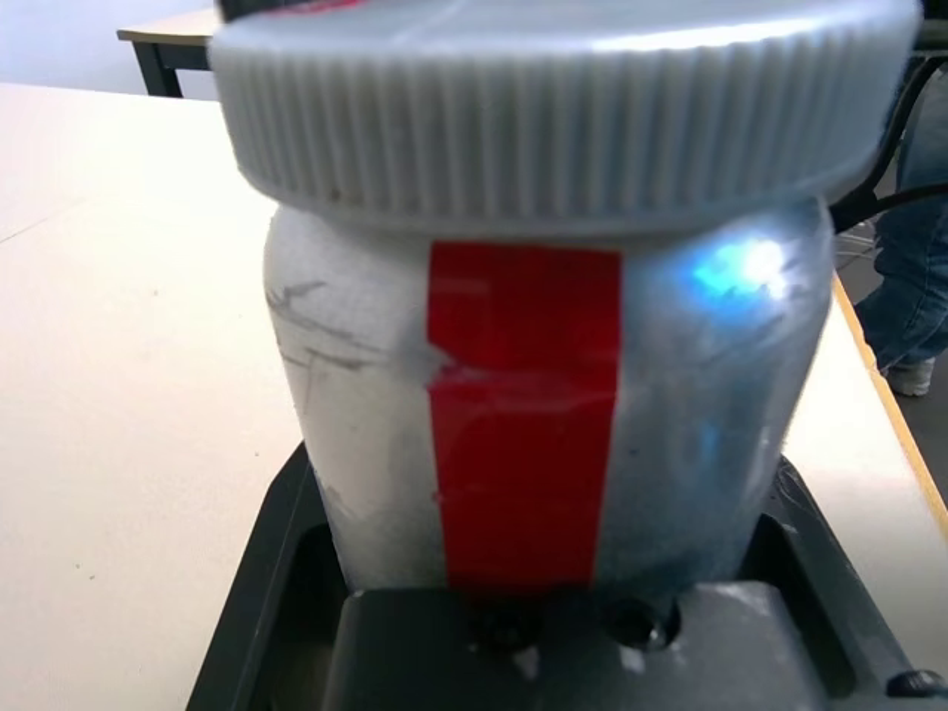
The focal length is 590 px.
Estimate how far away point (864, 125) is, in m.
0.051
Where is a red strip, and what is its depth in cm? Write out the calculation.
Pixel: (523, 431)
Opposite edges: (432, 413), (612, 421)
Apparent size = sqrt((612 - 432)^2 + (421 - 413)^2) = 180 px
Actual size ≈ 1.7 cm
Depth = focal length * actual size / apparent size = 590 * 1.7 / 180 = 5.6 cm
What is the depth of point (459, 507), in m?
0.062
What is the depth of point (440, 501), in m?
0.062
